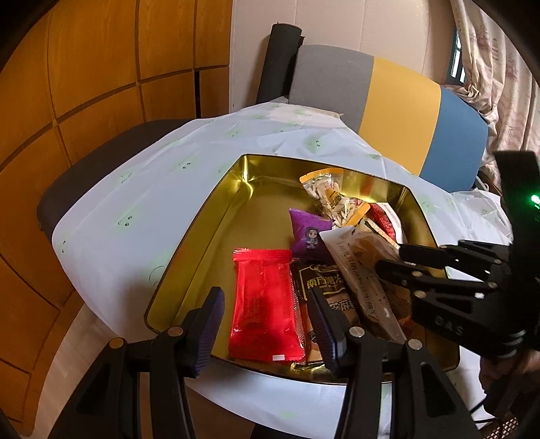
> How far back from the lens is the spot at (x=373, y=282)? Answer in a sentence.
The image puts the spot at (x=373, y=282) at a depth of 0.177 metres.
> Tell me how far into the scene the spot at (x=436, y=298) sits, measured from the camera. Answer in a sentence.
The depth at the spot at (x=436, y=298) is 0.091 metres.
> Estimate depth: the spot at (x=223, y=345). Answer in a sentence.
The camera sees the spot at (x=223, y=345) at a depth of 0.168 metres.
> Quick one: the spot at (x=349, y=81) or the spot at (x=115, y=119), which is farther out from the camera? Answer in a sentence.
Of the two, the spot at (x=115, y=119) and the spot at (x=349, y=81), the farther is the spot at (x=349, y=81).
